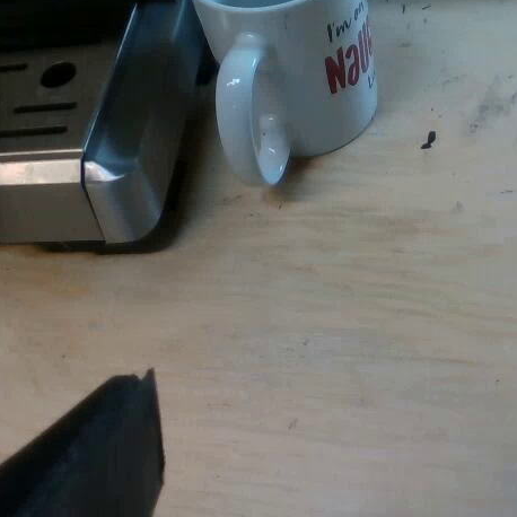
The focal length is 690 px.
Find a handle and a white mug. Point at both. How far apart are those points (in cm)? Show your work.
Handle: at (259, 160), depth ≈ 31.5 cm
White mug: at (289, 36), depth ≈ 30.2 cm
Difference across the image ≈ 5.4 cm
Depth difference = 31.5 - 30.2 = 1.3 cm
Straight-line distance = sqrt(difference across the image^2 + depth difference^2) = sqrt(5.4^2 + 1.3^2) = 5.6 cm
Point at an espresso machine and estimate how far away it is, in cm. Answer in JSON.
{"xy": [80, 66], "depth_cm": 34.9}
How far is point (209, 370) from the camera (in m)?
0.308
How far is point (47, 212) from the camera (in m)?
0.328
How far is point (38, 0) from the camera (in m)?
0.382
